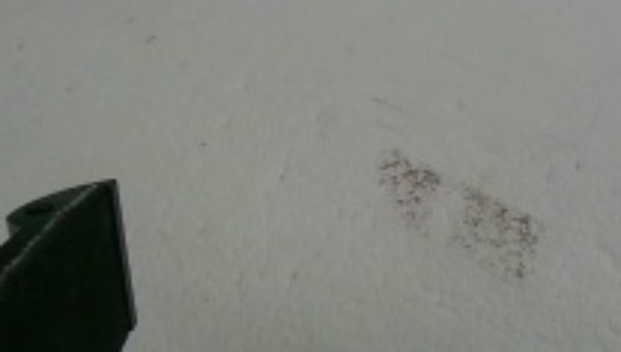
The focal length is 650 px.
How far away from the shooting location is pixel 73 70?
0.728ft

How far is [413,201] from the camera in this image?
18.0 centimetres

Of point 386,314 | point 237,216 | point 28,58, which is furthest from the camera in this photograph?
point 28,58

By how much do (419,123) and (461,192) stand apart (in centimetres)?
2.9

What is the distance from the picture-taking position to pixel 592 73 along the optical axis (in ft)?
0.70

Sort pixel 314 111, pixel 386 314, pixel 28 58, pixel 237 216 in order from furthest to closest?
pixel 28 58 > pixel 314 111 > pixel 237 216 > pixel 386 314

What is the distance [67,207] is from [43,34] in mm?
173

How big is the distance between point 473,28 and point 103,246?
6.96 inches

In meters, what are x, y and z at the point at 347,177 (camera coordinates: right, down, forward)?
(0.011, 0.000, 0.187)

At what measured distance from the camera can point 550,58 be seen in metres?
0.22

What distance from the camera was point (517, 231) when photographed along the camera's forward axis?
0.17 metres

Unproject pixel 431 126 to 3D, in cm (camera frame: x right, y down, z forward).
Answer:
(3.8, -1.5, 19.9)

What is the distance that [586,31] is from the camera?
22.7 cm

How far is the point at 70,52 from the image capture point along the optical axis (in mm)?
228

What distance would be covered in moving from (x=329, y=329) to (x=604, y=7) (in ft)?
0.55

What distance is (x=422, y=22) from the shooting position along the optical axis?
0.768 ft

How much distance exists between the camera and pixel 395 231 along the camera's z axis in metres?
0.17

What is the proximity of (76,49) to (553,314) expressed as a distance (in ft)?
0.58

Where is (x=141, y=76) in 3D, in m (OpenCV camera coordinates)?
(-0.055, -0.033, 0.220)

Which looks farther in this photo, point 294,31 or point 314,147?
point 294,31

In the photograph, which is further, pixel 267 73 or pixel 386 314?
pixel 267 73

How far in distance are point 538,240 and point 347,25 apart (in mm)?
108

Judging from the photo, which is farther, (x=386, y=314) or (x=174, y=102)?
(x=174, y=102)
